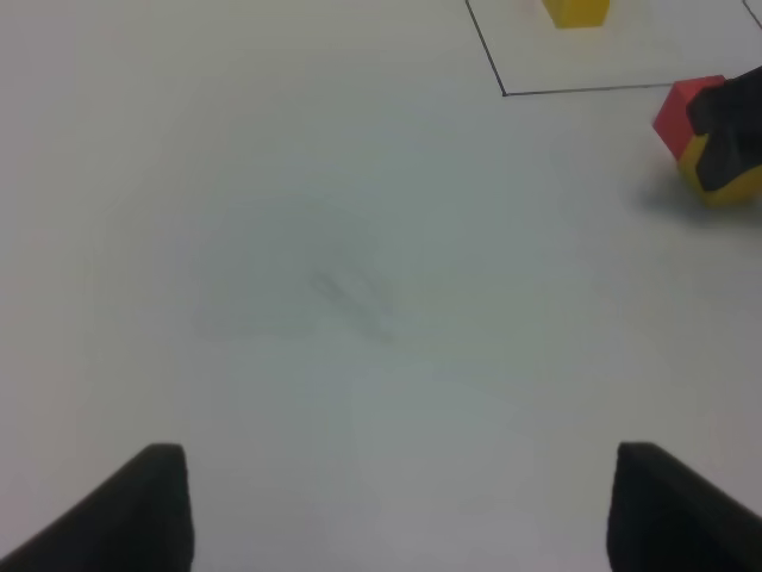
Q: What is the two-direction offset between the gripper axis and the red cube at [681, 111]? (Unit: m)
A: right: 0.18 / up: 0.00
Q: the yellow cube at [736, 185] less than 0.66 m from the end effector fingertips
A: yep
Q: How far does the hand have to reach forward to get level with the red cube at [681, 111]? (Unit: m)
A: 0.35
